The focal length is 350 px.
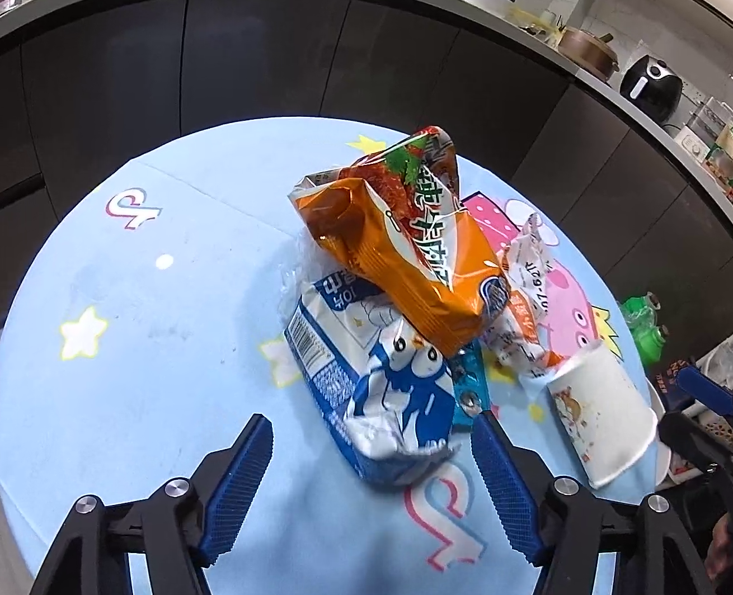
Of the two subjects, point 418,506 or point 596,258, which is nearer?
point 418,506

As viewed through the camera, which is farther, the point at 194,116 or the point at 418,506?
the point at 194,116

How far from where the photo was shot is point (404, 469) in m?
0.13

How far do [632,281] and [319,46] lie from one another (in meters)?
1.32

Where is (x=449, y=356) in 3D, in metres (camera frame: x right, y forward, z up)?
(0.039, 0.156, -0.027)

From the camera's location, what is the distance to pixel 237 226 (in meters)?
0.23

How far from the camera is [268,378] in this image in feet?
0.57

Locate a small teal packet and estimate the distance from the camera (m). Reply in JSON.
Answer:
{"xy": [468, 390], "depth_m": 0.188}

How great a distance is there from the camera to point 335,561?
123 millimetres

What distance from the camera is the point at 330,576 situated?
11.8cm

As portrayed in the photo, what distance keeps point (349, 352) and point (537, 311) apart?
5.56 inches

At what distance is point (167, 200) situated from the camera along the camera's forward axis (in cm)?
23.4

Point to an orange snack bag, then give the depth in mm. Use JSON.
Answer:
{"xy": [412, 250], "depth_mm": 142}

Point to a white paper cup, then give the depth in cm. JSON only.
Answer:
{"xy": [602, 418], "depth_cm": 16.7}

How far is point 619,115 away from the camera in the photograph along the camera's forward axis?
0.91 m

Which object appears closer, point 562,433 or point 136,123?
point 562,433

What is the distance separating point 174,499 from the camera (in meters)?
0.06

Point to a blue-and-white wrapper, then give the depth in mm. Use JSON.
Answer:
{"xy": [379, 390], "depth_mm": 134}

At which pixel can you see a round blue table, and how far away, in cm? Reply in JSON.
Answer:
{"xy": [132, 362], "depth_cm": 15.6}

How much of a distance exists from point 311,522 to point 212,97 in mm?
754

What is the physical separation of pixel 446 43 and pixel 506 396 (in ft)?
3.02

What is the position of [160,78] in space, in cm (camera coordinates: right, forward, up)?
(-39.6, 47.8, 43.9)

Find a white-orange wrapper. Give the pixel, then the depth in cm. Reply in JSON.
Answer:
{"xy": [530, 306], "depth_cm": 20.3}
